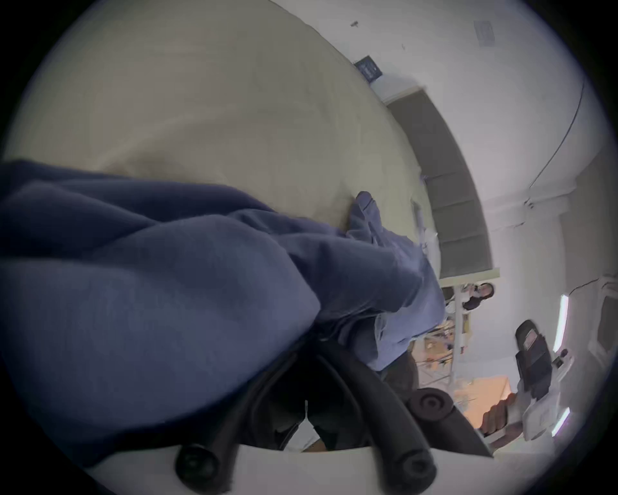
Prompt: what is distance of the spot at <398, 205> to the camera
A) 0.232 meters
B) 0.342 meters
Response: B) 0.342 meters

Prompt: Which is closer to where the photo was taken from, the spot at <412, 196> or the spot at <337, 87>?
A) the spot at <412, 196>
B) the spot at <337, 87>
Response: B) the spot at <337, 87>

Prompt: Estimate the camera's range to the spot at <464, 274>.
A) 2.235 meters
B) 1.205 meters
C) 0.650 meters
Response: C) 0.650 meters

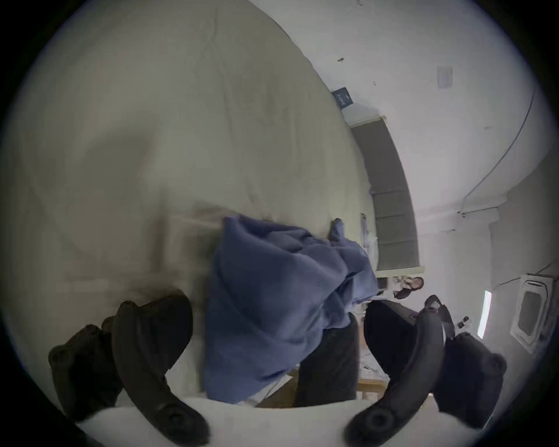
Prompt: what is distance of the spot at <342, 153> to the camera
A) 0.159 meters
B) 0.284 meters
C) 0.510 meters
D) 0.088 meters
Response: C) 0.510 meters

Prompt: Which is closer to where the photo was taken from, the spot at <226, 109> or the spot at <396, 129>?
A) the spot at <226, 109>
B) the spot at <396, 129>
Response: A) the spot at <226, 109>

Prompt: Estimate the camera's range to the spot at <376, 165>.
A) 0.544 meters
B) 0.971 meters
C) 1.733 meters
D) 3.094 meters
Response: B) 0.971 meters

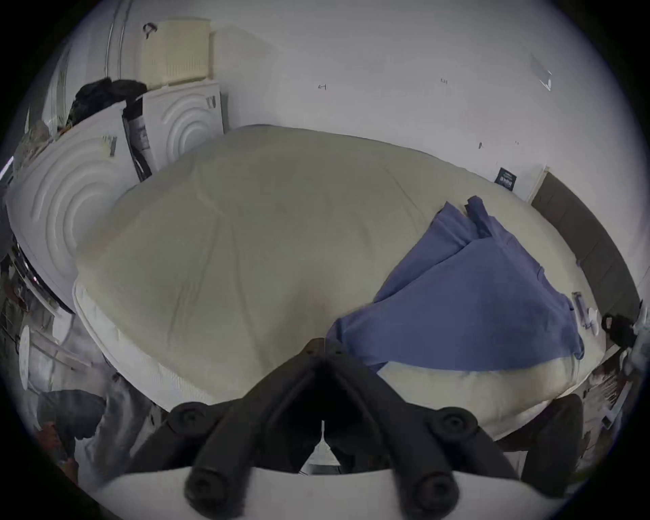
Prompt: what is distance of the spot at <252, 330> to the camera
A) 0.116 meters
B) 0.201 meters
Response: B) 0.201 meters

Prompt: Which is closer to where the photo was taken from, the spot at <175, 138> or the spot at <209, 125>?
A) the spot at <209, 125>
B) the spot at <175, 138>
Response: B) the spot at <175, 138>

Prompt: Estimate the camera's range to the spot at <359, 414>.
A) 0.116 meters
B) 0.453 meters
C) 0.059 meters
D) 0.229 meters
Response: C) 0.059 meters

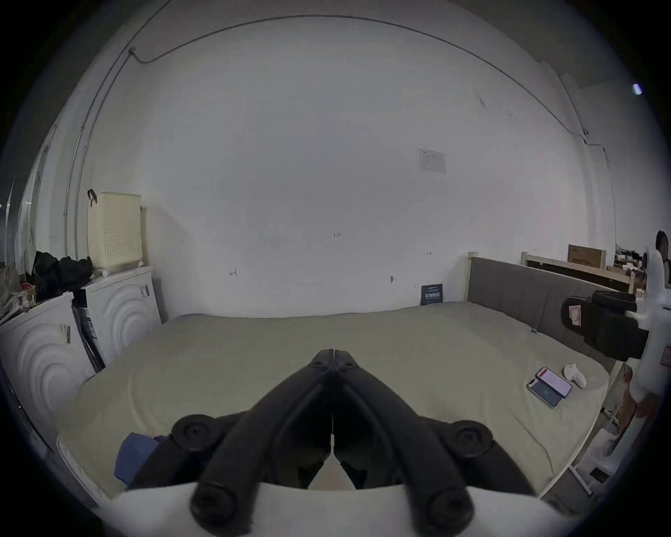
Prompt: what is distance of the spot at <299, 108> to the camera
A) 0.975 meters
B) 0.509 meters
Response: A) 0.975 meters

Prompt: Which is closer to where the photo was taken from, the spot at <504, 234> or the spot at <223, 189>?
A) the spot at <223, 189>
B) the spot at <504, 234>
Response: A) the spot at <223, 189>

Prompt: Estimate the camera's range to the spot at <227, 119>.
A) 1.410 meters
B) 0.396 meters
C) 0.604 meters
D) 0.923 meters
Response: D) 0.923 meters

